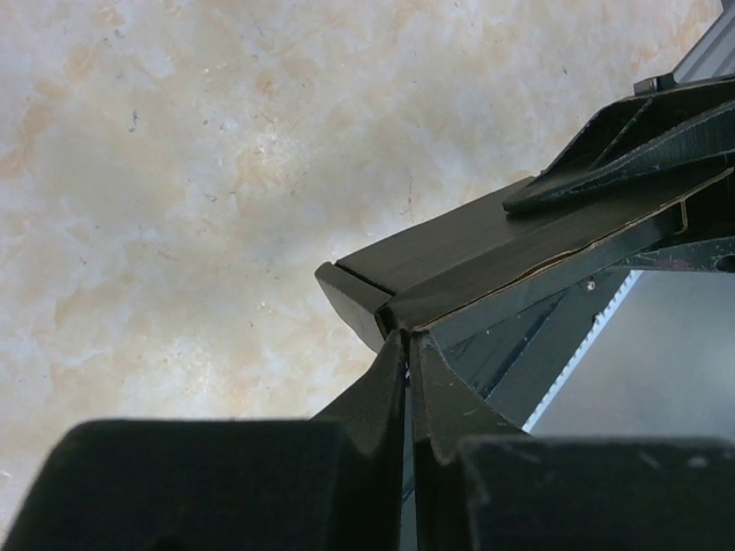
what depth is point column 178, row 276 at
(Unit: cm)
~28 centimetres
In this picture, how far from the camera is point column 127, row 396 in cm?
~27 centimetres
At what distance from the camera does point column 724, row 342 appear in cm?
~59 centimetres
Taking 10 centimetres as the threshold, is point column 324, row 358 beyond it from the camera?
Yep
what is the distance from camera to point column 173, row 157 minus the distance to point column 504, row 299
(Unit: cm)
~12 centimetres
